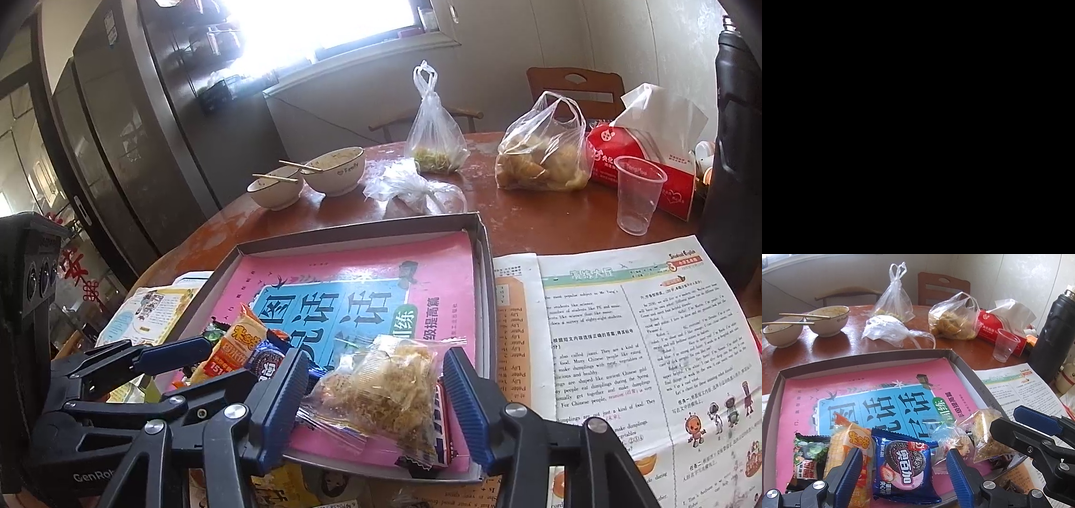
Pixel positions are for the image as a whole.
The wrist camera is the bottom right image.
* **the grey tray at pixel (865, 357) z-depth (centimetres):** 27
* **viewer distance to the dark green packet at pixel (808, 461) (centimetres):** 12
* **the spot at (1022, 484) depth value (centimetres):** 18
* **depth separation the blue cookie packet at pixel (902, 465) to the spot at (803, 375) (centimetres):** 9
* **front-most of the spot at (836, 438), the spot at (993, 465):** spot at (836, 438)
